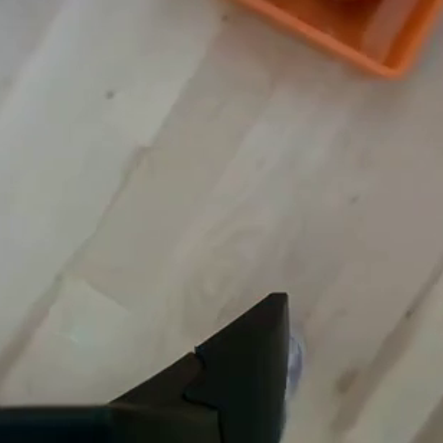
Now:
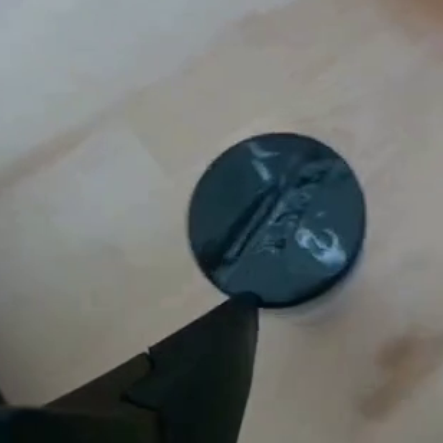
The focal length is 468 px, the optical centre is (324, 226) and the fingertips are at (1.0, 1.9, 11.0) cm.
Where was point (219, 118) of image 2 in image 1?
[151, 251]
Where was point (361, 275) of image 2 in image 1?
[303, 338]
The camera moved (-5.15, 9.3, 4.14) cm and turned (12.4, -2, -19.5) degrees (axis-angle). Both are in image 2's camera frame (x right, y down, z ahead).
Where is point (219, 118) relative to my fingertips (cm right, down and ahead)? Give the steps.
Same point in image 1: (151, 251)
Lens distortion: small
With the camera's turn undone = (151, 251) rotated by (-12.4, 2, 19.5) degrees = (150, 294)
Shift in y = 294 - 118 = 176 px
Pixels from centre = 294 - 226 = 68 px
Depth = (focal length × move down - pixels from centre × move ahead) / shift = (468 × 9.3 - 68 × 4.14) / 176 = (4352.4 - 281.52) / 176 = 4070.88 / 176 = 23.1 cm
Right of the camera = (x - centre x) × depth / focal length = (219 - 324) × 23.1 / 468 = -5.2 cm
Down from the camera = (y - centre y) × depth / focal length = (118 - 226) × 23.1 / 468 = -5.3 cm
Offset = (right, down, depth) - fingertips = (-5.2, -5.3, 23.1) - (1.0, 1.9, 11.0) = (-6.2, -7.2, 12.1) cm
If I closed now, would that point be between the fingertips? no
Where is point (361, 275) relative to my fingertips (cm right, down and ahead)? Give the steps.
Same point in image 1: (303, 338)
Lens distortion: small
With the camera's turn undone = (303, 338) rotated by (-12.4, 2, 19.5) degrees = (261, 438)
Shift in y = 438 - 275 = 163 px
Pixels from centre = 438 - 226 = 212 px
Depth = (focal length × move down - pixels from centre × move ahead) / shift = (468 × 9.3 - 212 × 4.14) / 163 = (4352.4 - 877.68) / 163 = 3474.72 / 163 = 21.3 cm
Right of the camera = (x - centre x) × depth / focal length = (361 - 324) × 21.3 / 468 = 1.7 cm
Down from the camera = (y - centre y) × depth / focal length = (275 - 226) × 21.3 / 468 = 2.2 cm
Offset = (right, down, depth) - fingertips = (1.7, 2.2, 21.3) - (1.0, 1.9, 11.0) = (0.7, 0.3, 10.3) cm
If I closed now, would that point be between the fingertips? no
